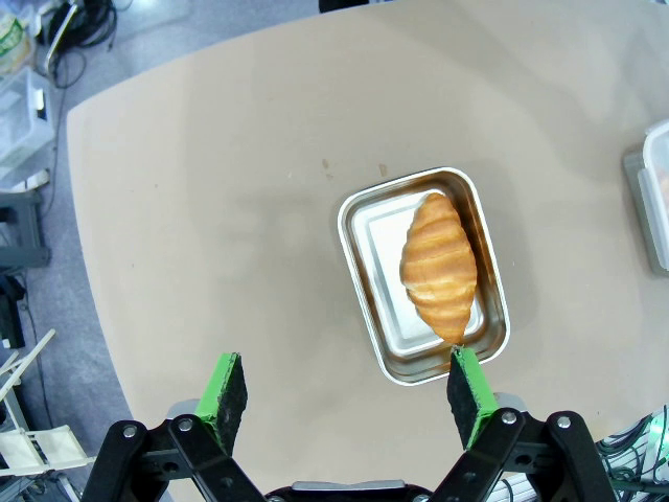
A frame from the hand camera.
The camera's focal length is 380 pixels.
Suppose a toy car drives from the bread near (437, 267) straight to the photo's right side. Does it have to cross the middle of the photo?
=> No
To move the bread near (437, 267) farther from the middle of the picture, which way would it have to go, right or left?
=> Right
